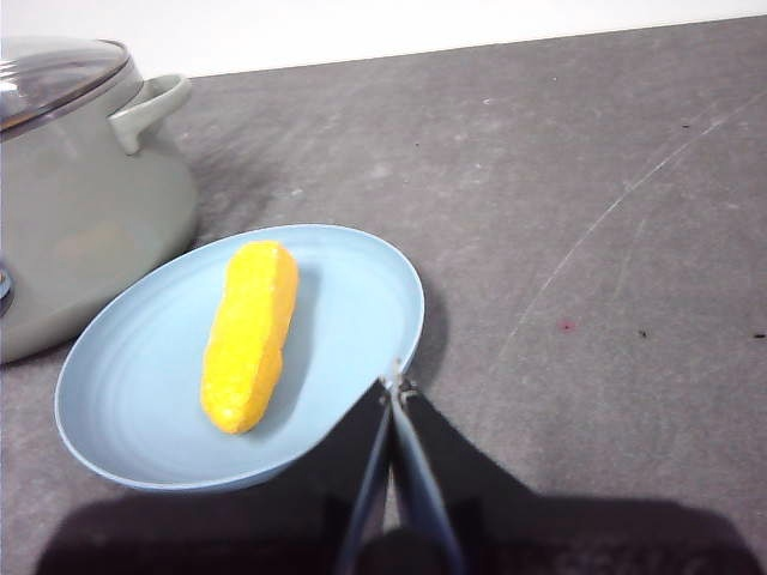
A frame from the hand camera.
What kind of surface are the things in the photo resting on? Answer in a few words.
A dark grey, scuffed tabletop
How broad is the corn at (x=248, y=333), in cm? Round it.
4 centimeters.
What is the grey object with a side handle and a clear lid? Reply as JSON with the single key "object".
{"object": "pot"}
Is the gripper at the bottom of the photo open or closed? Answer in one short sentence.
The gripper is closed.
